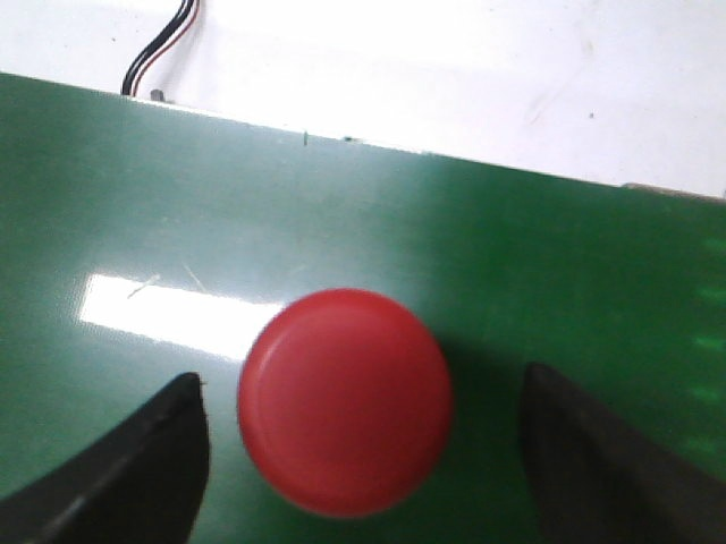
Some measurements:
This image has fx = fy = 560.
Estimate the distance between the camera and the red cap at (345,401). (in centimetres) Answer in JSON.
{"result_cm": 10.1}
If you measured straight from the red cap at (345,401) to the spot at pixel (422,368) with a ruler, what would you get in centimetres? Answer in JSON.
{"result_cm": 1.5}
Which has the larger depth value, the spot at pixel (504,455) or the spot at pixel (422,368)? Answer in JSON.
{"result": "spot at pixel (504,455)"}
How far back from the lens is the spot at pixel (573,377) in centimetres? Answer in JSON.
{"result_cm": 17.0}
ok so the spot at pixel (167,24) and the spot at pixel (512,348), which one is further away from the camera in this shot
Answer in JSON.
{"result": "spot at pixel (167,24)"}
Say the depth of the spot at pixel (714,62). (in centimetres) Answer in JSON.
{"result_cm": 26.2}
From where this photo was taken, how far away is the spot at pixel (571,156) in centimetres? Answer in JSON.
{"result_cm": 25.4}
